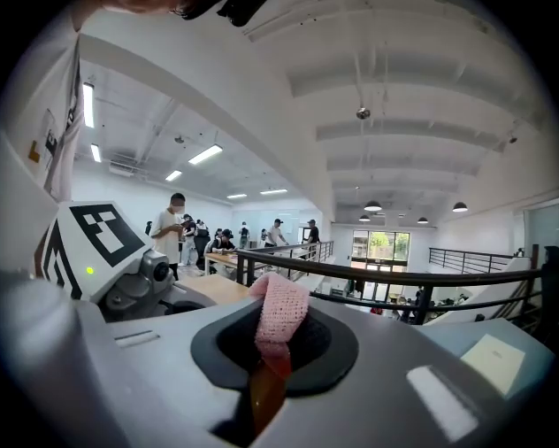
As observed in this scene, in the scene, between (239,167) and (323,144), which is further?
(239,167)

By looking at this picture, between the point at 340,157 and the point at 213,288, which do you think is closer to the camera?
the point at 213,288

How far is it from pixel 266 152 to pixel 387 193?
21.384 feet

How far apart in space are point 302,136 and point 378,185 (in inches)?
172.02

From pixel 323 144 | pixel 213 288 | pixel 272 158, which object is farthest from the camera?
pixel 323 144

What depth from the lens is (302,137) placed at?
2431 millimetres

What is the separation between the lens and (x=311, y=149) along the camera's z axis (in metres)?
2.976

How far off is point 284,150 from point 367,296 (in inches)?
370.77

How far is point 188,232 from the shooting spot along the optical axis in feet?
12.053

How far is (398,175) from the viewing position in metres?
3.981

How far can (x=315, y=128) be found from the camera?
2.996m

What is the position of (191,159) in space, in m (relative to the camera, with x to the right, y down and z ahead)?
(-2.262, -1.666, 2.899)

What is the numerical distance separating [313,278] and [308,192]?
2.567 metres

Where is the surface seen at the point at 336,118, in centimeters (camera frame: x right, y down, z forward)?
(132.6, -246.4, 251.6)

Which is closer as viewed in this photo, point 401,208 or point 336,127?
point 336,127

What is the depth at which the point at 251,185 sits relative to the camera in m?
6.793

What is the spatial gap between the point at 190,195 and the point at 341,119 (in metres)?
6.756

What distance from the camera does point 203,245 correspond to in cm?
267.3

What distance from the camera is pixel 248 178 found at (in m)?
6.074

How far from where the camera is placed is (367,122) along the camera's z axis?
2.396 metres

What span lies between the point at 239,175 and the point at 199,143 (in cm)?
250.4

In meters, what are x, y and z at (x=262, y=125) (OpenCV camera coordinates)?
(-0.205, -1.192, 1.401)

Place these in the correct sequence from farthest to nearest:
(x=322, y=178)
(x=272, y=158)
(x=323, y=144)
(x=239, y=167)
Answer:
(x=239, y=167) > (x=322, y=178) > (x=323, y=144) > (x=272, y=158)
